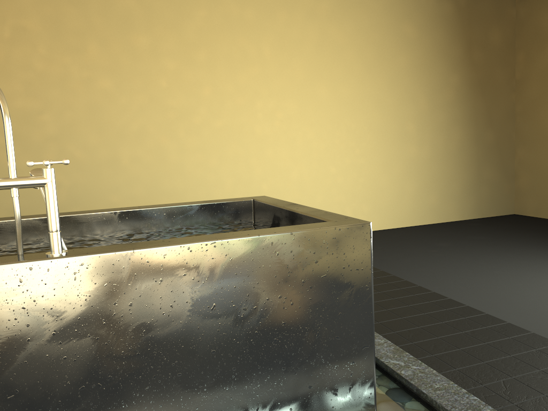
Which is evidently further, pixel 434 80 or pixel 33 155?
pixel 434 80

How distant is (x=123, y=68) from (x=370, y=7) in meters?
2.71

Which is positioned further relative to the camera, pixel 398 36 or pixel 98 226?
pixel 398 36

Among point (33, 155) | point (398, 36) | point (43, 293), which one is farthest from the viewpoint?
point (398, 36)

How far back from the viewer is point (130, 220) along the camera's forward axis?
86.5 inches

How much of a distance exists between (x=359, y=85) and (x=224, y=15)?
5.33 ft

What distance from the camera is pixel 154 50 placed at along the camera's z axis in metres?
4.45

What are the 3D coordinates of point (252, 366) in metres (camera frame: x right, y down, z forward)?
(-0.06, 0.50, 1.41)

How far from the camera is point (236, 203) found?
2366 millimetres

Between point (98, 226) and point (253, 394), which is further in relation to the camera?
point (98, 226)

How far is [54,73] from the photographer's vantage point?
13.7 feet

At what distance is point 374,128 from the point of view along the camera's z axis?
17.4ft

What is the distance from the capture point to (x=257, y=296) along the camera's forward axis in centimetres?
140

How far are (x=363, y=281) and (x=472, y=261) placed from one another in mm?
2723

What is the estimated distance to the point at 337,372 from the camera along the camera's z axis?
1.51 metres

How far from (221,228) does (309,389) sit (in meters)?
0.94

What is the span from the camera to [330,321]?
149 centimetres

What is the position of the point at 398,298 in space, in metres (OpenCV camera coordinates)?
(0.80, 0.64, 3.05)

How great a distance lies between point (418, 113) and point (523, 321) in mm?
3370

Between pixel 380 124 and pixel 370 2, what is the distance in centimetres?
133

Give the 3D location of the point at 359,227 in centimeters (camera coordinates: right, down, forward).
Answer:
(27, 9, 150)

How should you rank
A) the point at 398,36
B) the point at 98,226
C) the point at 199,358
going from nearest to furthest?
1. the point at 199,358
2. the point at 98,226
3. the point at 398,36

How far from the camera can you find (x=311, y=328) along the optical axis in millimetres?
1468
